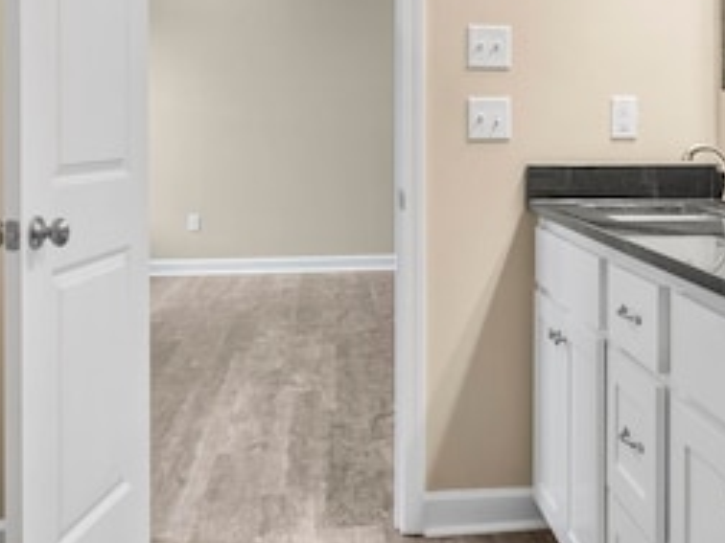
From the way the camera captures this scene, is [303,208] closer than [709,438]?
No

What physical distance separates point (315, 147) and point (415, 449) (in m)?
5.20

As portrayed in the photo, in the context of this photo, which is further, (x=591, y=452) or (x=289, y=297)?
(x=289, y=297)

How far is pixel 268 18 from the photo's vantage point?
7799 millimetres

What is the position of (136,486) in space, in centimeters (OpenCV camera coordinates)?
(-52, 51, 274)

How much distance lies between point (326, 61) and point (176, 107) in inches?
42.0

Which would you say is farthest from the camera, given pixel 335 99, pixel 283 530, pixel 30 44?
pixel 335 99

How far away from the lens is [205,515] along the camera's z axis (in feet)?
10.2

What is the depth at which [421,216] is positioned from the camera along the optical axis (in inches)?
111

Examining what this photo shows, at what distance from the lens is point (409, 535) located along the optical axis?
289cm

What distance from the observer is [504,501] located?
2.90m

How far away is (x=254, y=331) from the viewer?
5.78 m

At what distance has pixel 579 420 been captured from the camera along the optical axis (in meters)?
2.31

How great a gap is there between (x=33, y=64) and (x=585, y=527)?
140cm

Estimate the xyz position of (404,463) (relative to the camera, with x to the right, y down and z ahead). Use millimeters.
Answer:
(112, 492, 2890)

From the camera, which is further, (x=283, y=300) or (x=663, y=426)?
(x=283, y=300)

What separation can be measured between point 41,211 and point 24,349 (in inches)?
10.2

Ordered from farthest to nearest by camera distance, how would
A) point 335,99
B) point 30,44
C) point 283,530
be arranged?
1. point 335,99
2. point 283,530
3. point 30,44

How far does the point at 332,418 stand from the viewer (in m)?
4.10

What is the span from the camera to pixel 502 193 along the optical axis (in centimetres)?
285

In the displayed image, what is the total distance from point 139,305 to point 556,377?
39.2 inches

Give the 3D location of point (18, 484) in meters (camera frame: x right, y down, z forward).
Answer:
(-0.61, 0.38, 2.11)

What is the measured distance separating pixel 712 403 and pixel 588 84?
1.50 m
